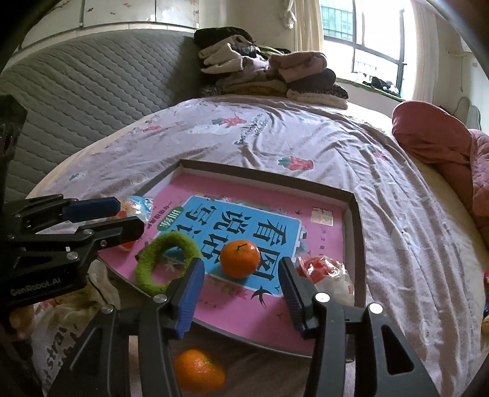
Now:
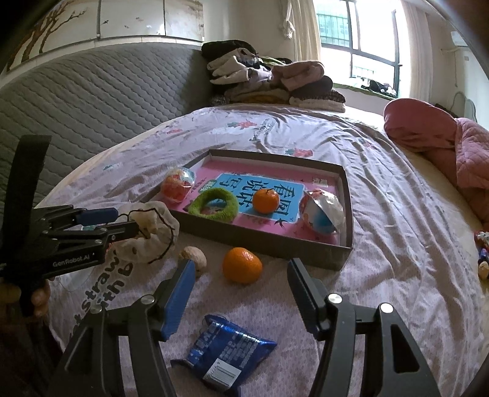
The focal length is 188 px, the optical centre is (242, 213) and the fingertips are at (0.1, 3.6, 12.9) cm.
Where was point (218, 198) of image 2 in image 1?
[178, 246]
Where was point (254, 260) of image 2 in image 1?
[211, 372]
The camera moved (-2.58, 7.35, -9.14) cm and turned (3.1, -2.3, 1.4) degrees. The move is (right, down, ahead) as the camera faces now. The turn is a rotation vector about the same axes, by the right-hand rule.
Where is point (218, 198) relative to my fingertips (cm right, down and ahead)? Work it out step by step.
In image 1: (178, 246)
Lens distortion: small
With the camera's turn undone = (178, 246) rotated by (-3.1, 2.3, -1.4) degrees = (187, 258)
Shift in y = 258 − 198 = 60 px
Pixels from centre = 258 − 213 = 45 px
Depth = (focal length × move down − pixels from centre × move ahead) / shift = (188 × 7.35 − 45 × (-9.14)) / 60 = (1381.8 − (-411.3)) / 60 = 1793.1 / 60 = 29.9 cm
Right of the camera = (x − centre x) × depth / focal length = (218 − 242) × 29.9 / 188 = -3.8 cm
Down from the camera = (y − centre y) × depth / focal length = (198 − 213) × 29.9 / 188 = -2.4 cm
From the fingertips = (right, down, depth) − fingertips = (-3.8, -2.4, 29.9) − (0.1, 3.6, 12.9) = (-3.9, -6.0, 17.0) cm
Would closing now pinch that exact spot? no
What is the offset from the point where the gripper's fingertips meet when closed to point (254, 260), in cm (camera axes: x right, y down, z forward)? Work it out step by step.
In image 1: (211, 372)
Lens distortion: too large to triangulate
Depth ≈ 17.7 cm
Right of the camera = (x − centre x) × depth / focal length = (254 − 242) × 17.7 / 188 = 1.1 cm
Down from the camera = (y − centre y) × depth / focal length = (260 − 213) × 17.7 / 188 = 4.4 cm
From the fingertips = (right, down, depth) − fingertips = (1.1, 4.4, 17.7) − (0.1, 3.6, 12.9) = (1.0, 0.8, 4.8) cm
Would closing now pinch that exact spot? no
